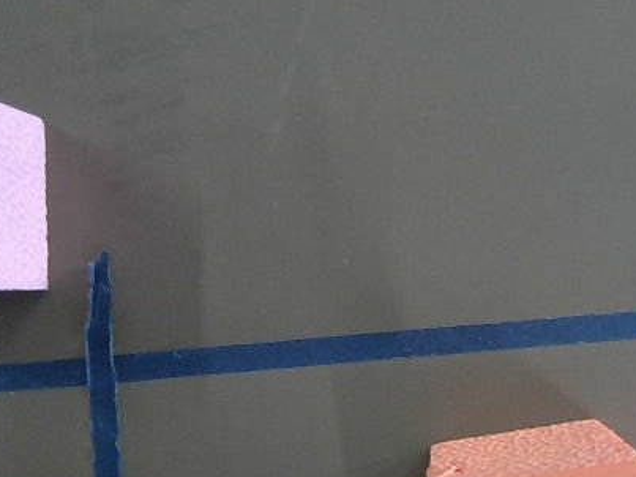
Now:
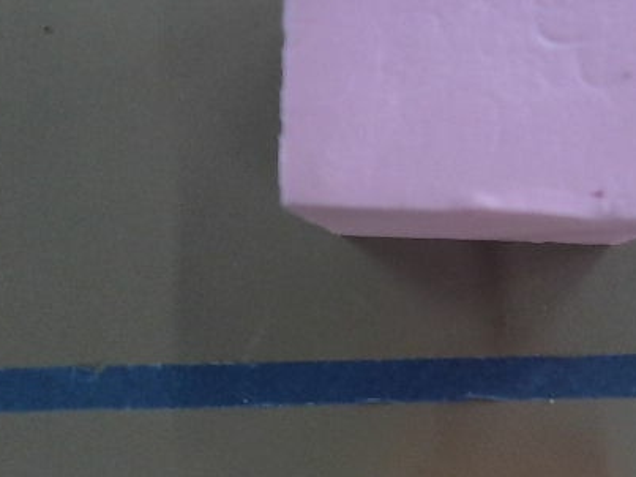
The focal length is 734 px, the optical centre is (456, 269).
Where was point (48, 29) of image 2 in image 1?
out of view
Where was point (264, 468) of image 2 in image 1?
out of view
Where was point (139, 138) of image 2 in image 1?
out of view
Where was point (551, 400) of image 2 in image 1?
[11, 392]
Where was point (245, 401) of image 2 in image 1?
out of view
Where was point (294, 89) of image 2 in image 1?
out of view
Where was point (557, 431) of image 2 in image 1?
[16, 412]
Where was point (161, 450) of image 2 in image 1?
out of view
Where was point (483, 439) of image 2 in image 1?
out of view
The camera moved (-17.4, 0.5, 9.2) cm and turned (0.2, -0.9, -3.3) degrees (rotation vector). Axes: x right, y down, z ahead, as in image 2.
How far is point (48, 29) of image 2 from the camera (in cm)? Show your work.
In image 1: out of view, so can't triangulate
Estimated depth ≈ 16.5 cm
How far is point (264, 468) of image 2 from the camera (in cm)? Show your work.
In image 1: out of view, so can't triangulate
Estimated depth ≈ 16.2 cm
